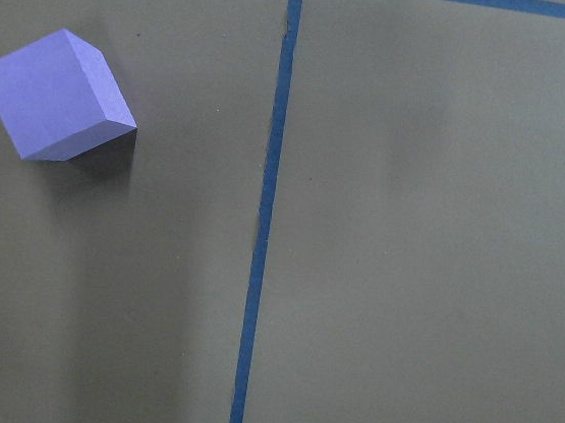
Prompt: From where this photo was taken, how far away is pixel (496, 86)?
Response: 13.7 in.

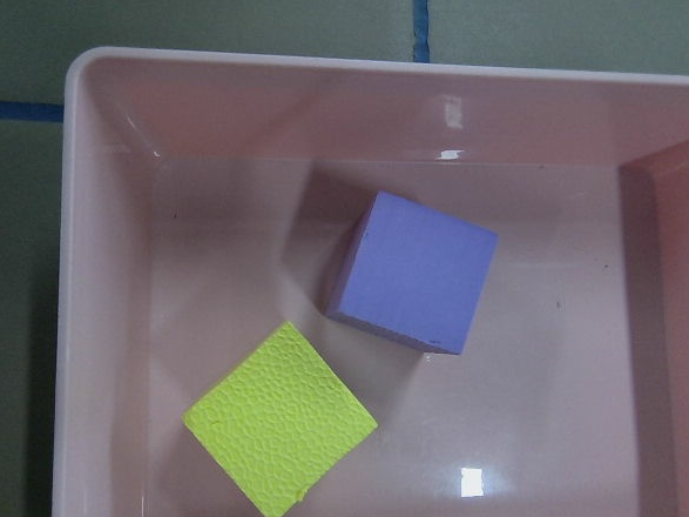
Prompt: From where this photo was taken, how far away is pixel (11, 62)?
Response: 11.7 in.

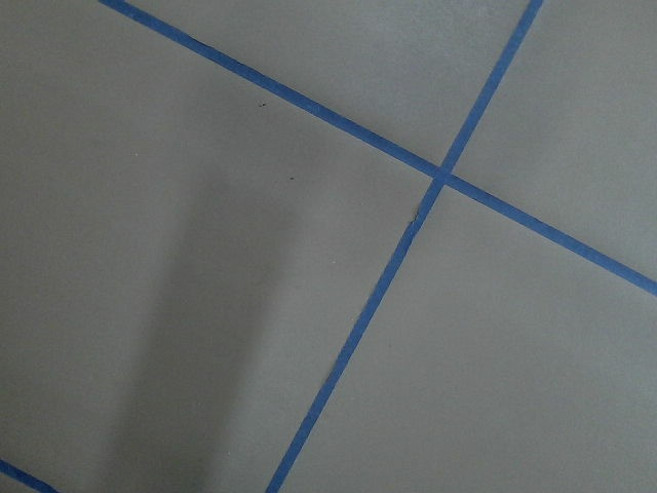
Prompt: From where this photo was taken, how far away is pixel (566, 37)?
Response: 15.3 in.

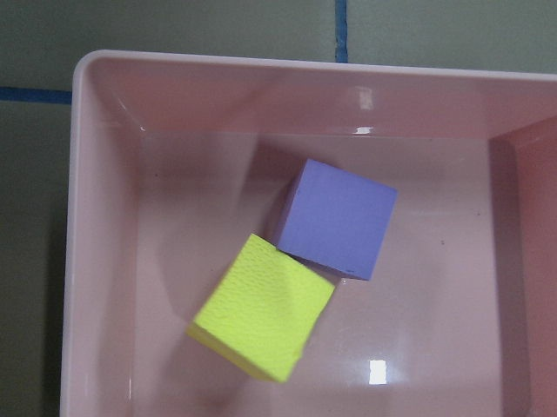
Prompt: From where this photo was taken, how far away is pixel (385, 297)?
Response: 12.2 in.

